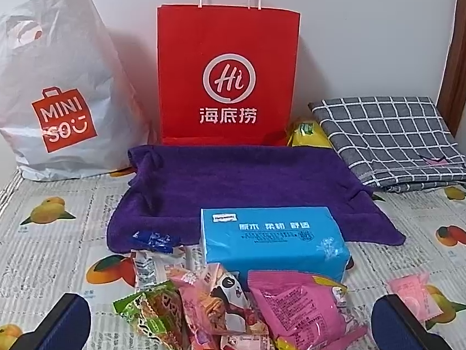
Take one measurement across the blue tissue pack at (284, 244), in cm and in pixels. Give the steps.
Actual size ≈ 15.1 cm
Edge pixels: (202, 246), (344, 243)
Size in the image = √((344 - 202)² + (246 - 243)²) = 142 px
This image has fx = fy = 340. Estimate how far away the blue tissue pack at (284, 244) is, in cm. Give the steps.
Depth = focal length × actual size / size in the image = 340 × 15.1 / 142 = 36.2 cm
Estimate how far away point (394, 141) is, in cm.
62.6
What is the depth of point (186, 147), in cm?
56.8
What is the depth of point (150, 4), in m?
0.520
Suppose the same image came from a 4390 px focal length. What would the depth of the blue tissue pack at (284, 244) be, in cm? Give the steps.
Depth = focal length × actual size / size in the image = 4390 × 15.1 / 142 = 466.8 cm
